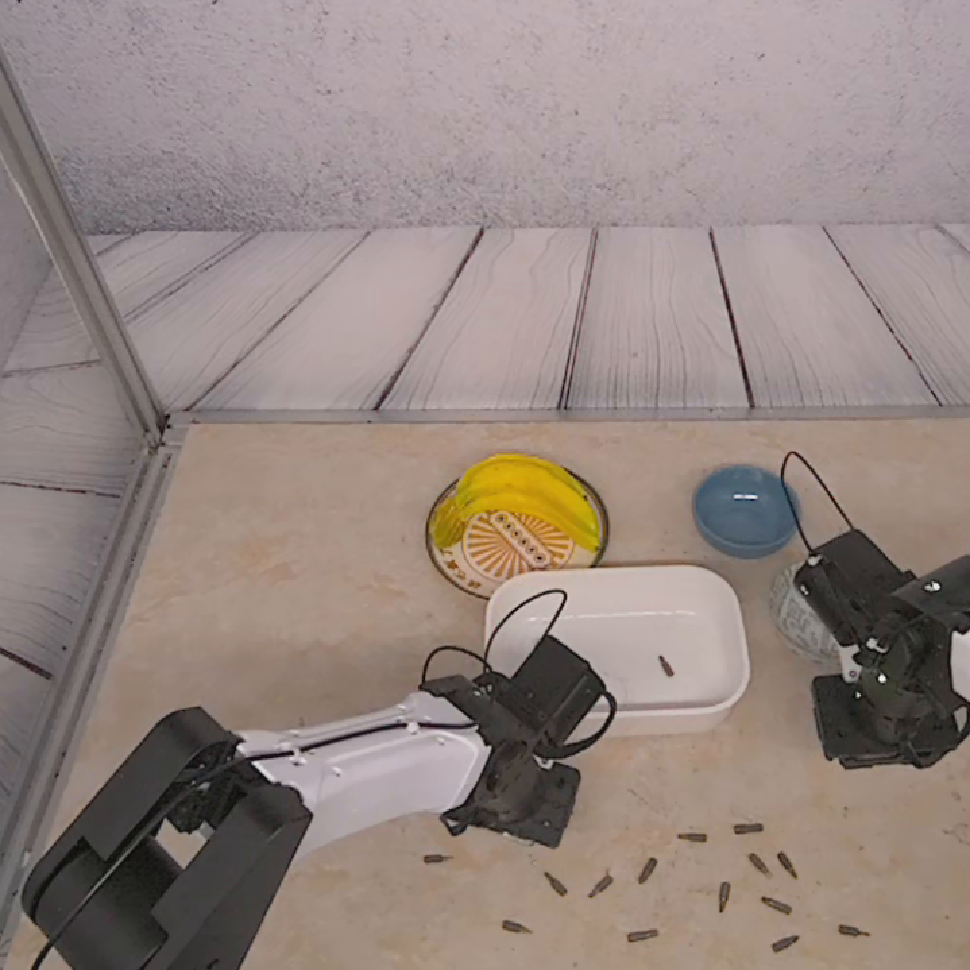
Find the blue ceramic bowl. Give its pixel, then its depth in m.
(744, 513), 1.120 m
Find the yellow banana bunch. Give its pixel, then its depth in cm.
(536, 483), 108.5 cm
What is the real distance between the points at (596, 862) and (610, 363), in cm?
57.4
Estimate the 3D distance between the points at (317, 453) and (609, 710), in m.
0.583
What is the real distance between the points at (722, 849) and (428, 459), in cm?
55.3
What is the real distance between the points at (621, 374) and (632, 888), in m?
0.597
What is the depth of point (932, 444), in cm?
121.7
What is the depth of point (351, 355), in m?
1.209
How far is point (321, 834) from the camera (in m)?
0.522
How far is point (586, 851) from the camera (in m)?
0.889
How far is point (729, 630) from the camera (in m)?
0.987
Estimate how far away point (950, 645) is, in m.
0.601
